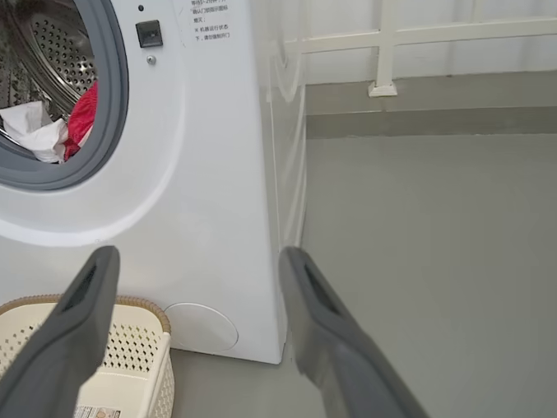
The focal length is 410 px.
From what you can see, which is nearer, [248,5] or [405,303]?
[248,5]

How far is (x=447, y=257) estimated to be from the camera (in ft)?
2.584

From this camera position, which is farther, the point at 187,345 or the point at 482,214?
the point at 482,214

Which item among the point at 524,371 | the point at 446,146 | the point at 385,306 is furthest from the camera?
the point at 446,146

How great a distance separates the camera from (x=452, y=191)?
964mm

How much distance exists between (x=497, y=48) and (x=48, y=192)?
1.311 meters

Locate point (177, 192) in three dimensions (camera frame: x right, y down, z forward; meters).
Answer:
(-0.108, -0.018, 0.421)

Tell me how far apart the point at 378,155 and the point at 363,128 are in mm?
120

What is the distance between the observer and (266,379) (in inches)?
22.88

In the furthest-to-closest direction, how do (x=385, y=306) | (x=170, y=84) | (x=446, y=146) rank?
(x=446, y=146), (x=385, y=306), (x=170, y=84)

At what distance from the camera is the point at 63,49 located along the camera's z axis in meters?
0.719

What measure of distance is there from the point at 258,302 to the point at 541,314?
0.442 m

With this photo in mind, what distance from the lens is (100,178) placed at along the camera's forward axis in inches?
17.67

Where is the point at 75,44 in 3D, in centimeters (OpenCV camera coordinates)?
(-38.0, -31.5, 71.2)

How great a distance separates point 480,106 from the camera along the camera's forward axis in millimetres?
1152

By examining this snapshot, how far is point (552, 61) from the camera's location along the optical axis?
132.3 centimetres

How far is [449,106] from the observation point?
3.848ft

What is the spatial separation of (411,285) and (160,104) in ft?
1.746

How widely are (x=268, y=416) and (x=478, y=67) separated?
1.219 metres

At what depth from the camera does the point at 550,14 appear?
118.3cm

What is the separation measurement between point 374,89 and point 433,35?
0.190 metres

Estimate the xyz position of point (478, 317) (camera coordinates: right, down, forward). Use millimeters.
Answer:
(291, 163, 673)

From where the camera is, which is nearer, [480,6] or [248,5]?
[248,5]
